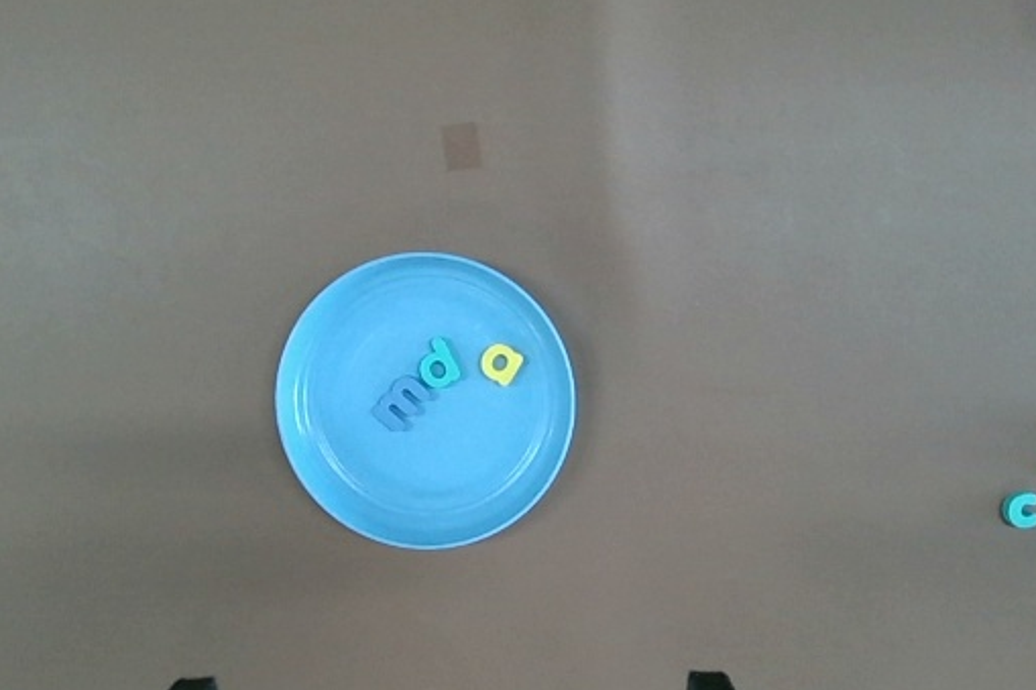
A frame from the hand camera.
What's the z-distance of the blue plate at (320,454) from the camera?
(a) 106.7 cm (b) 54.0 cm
(b)
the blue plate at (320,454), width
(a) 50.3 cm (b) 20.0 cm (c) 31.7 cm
(b)
